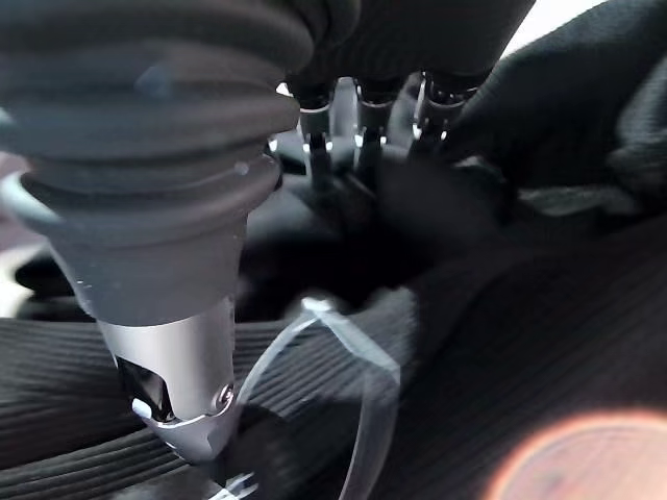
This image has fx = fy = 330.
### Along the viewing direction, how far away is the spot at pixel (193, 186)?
Around 4.9 cm

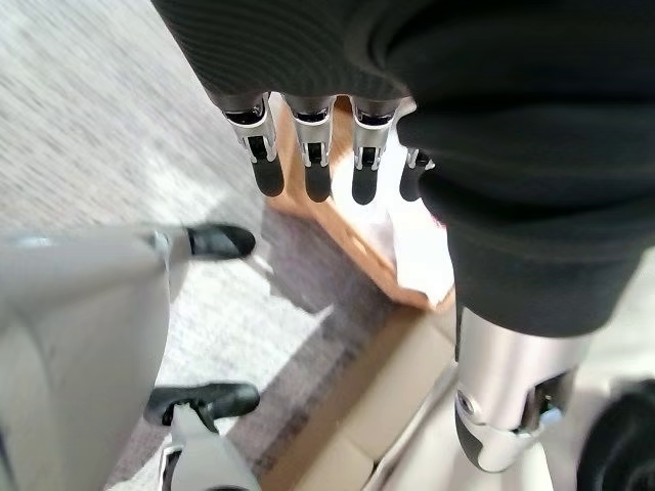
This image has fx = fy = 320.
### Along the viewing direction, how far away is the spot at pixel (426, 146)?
Around 6.4 cm

